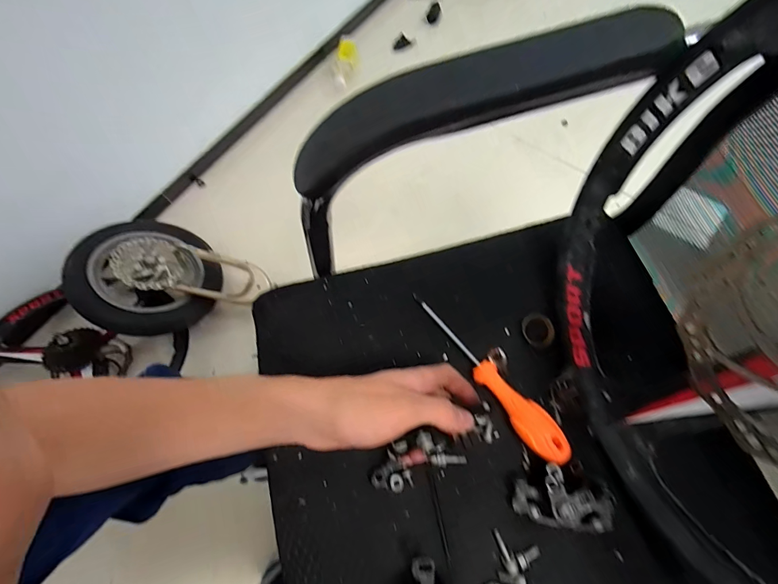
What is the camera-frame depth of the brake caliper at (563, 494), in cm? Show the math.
Opposite edges: (512, 492), (616, 503)
Actual span across the view ≈ 9.0 cm
Apparent span = sqrt((616 - 512)^2 + (503 - 492)^2) = 105 px
Focal length ≈ 370 px
Depth = focal length * actual span / apparent span = 370 * 9.0 / 105 = 31.7 cm
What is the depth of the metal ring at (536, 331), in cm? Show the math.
Opposite edges: (538, 313), (538, 349)
Actual span across the view ≈ 3.7 cm
Apparent span = 349 - 313 = 36 px
Depth = focal length * actual span / apparent span = 370 * 3.7 / 36 = 38.0 cm
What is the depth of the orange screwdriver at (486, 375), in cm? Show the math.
Opposite edges: (414, 296), (572, 455)
Actual span across the view ≈ 21.8 cm
Apparent span = sqrt((572 - 414)^2 + (455 - 296)^2) = 224 px
Depth = focal length * actual span / apparent span = 370 * 21.8 / 224 = 36.0 cm
